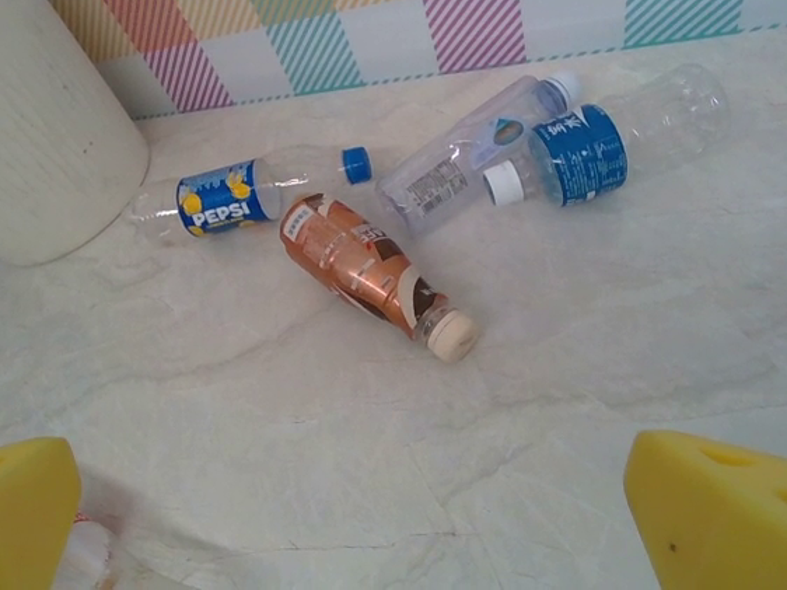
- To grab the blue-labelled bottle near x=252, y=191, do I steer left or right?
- In the photo, the blue-labelled bottle near x=252, y=191 is found to the left of the gripper.
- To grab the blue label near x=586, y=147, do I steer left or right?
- In the photo, the blue label near x=586, y=147 is found to the right of the gripper.
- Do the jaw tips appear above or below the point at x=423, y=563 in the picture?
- In the picture, the jaw tips are above the point at x=423, y=563.
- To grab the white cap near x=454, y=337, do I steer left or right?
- In the photo, the white cap near x=454, y=337 is found to the right of the gripper.
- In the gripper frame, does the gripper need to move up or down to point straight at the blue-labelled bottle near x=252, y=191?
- In the end effector's frame, pointing straight at the blue-labelled bottle near x=252, y=191 requires the gripper to move down.
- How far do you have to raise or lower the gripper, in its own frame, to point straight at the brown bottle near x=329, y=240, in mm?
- The TCP, moving up or down in the tool frame to center on the brown bottle near x=329, y=240, needs to go 93 millimetres down.
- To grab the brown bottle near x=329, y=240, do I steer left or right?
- In the photo, the brown bottle near x=329, y=240 is found to the left of the gripper.
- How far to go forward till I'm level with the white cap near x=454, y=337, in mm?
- The approach depth from the fingertips to the white cap near x=454, y=337 is about 226 millimetres.
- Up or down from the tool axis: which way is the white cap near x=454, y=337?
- In the gripper's own frame, pointing straight at the white cap near x=454, y=337 requires the gripper to move down.
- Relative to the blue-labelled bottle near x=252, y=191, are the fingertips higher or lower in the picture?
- The fingertips are lower in the picture.
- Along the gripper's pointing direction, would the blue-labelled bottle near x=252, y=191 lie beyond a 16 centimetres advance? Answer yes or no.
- Yes
